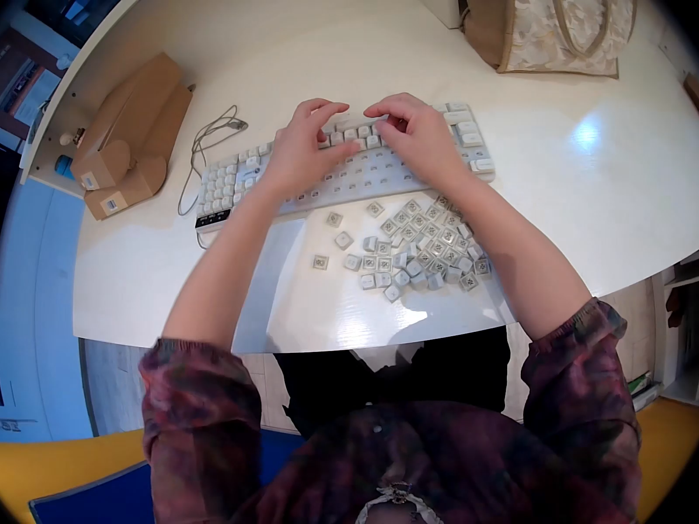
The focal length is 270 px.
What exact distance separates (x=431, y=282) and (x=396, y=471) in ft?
0.66

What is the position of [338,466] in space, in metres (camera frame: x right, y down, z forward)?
(-0.006, 0.199, 0.205)

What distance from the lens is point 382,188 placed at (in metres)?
0.31

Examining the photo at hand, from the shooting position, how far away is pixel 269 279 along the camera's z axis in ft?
1.11

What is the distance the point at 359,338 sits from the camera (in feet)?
0.97

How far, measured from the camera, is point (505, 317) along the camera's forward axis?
0.847ft

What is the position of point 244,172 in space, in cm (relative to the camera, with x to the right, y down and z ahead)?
(-15.6, -13.5, 36.3)

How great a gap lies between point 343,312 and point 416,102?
0.832 feet

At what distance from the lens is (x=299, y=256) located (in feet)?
1.09

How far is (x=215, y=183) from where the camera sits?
0.37 meters

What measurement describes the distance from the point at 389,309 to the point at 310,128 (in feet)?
0.73

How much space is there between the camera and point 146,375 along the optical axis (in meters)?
0.17

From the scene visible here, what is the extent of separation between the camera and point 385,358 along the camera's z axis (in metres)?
0.59

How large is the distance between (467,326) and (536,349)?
85 mm

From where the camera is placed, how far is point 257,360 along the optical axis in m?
1.11

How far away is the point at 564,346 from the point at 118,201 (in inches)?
32.28

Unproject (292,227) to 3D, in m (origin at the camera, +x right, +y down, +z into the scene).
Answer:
(-0.075, -0.046, 0.345)
